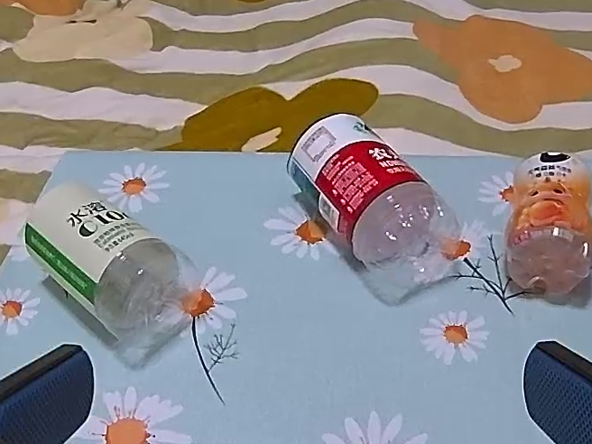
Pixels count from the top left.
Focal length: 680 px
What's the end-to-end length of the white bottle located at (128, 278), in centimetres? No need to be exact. 12 cm
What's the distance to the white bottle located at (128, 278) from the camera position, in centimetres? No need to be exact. 37 cm
